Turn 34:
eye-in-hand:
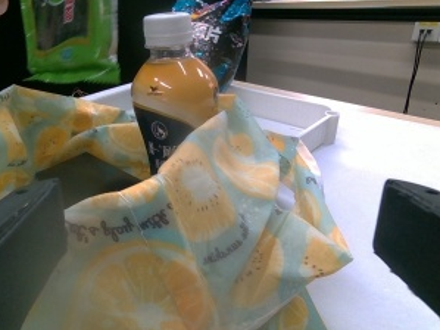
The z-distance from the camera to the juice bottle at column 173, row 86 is 198 mm.
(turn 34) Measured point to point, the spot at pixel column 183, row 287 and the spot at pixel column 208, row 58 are 379 mm apart.
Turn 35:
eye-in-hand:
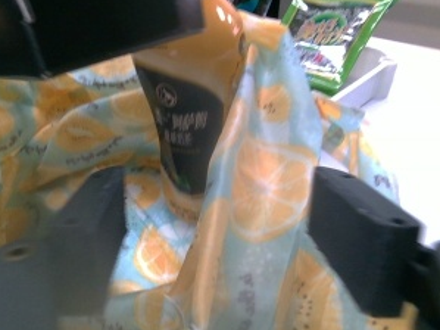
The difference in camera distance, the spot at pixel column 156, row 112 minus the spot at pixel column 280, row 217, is 77 mm.
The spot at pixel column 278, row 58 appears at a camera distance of 150 mm.
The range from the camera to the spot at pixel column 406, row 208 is 224 mm.
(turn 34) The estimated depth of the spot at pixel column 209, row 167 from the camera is 146 mm.
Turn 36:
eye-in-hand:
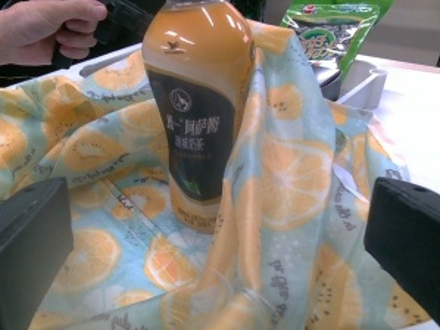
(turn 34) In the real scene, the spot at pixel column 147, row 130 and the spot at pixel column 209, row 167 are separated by 85 mm, point to point.
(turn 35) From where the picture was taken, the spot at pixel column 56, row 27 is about 79 mm away.
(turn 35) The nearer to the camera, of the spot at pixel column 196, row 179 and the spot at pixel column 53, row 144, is the spot at pixel column 196, row 179.
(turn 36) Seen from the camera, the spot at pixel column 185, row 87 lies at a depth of 159 mm.
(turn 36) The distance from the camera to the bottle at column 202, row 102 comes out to 163 mm.
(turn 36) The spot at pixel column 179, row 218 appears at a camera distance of 227 mm.
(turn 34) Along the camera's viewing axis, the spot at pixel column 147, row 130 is 213 mm out.
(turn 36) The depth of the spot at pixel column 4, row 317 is 58 mm.
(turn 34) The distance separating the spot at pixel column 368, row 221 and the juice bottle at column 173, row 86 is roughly 197 mm.
